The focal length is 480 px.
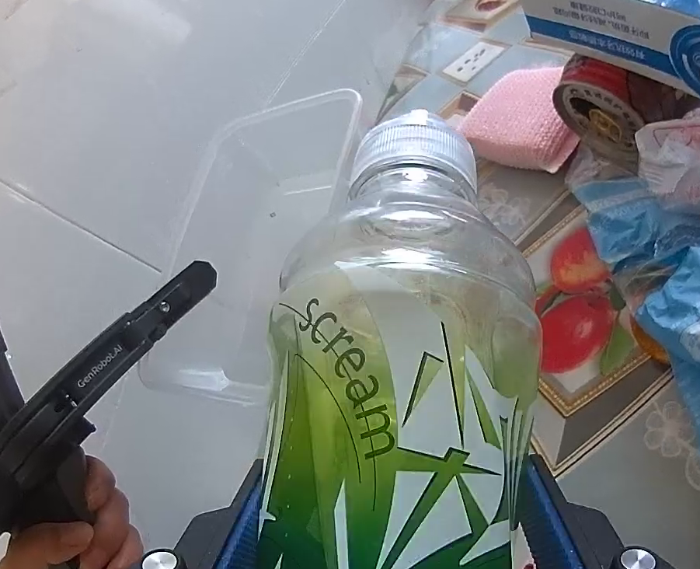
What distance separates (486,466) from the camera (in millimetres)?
86

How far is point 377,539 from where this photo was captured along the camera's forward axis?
78 mm

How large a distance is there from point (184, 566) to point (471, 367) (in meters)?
0.068

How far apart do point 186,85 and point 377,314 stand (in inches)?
17.10

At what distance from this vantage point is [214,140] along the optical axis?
0.453 m

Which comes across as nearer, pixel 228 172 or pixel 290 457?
pixel 290 457

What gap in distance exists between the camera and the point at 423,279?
99 mm

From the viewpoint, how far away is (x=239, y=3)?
1.562ft

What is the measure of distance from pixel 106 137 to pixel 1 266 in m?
0.146

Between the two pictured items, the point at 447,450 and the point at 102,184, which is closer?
the point at 447,450

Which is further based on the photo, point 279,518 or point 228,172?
point 228,172

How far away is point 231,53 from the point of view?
1.534 feet

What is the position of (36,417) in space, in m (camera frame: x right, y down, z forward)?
(-0.137, 0.051, 0.167)

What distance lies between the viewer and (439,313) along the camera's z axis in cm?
9.6

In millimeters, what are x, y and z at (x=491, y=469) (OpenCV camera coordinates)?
(28, 36, 86)

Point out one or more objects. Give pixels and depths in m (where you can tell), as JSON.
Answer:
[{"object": "pink sponge", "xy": [515, 124]}, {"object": "fruit-patterned tablecloth", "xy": [663, 447]}, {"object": "empty green-labelled plastic bottle", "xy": [398, 431], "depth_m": 0.087}, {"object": "red can", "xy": [600, 109]}]

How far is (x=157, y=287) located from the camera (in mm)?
408

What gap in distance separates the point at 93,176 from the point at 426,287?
0.386 m
